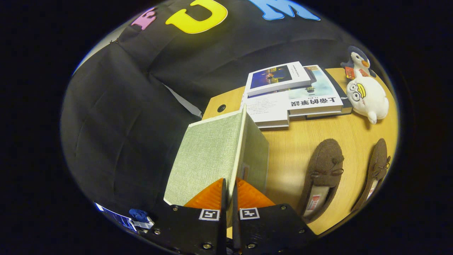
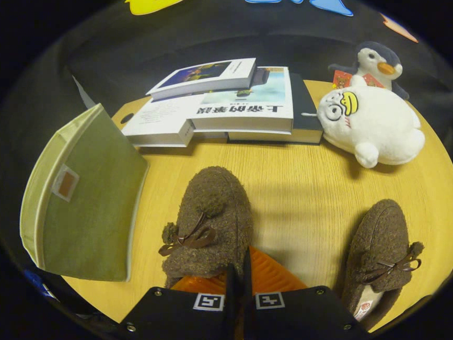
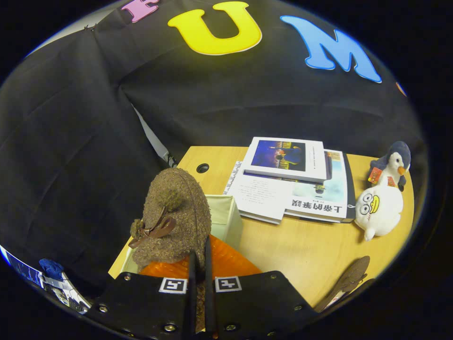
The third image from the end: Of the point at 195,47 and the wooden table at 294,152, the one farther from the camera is the point at 195,47.
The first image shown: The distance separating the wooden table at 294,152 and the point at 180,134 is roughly 0.812 meters.
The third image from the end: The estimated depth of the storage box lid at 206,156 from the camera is 0.193 meters.
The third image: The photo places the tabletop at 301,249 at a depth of 0.314 meters.
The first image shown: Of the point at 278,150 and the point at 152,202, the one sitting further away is the point at 152,202.
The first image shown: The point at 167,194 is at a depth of 0.197 meters.
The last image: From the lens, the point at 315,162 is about 0.381 meters away.
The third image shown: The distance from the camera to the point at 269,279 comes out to 0.062 meters.
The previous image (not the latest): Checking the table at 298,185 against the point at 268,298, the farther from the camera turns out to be the table at 298,185.
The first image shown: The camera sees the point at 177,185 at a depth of 0.194 meters.
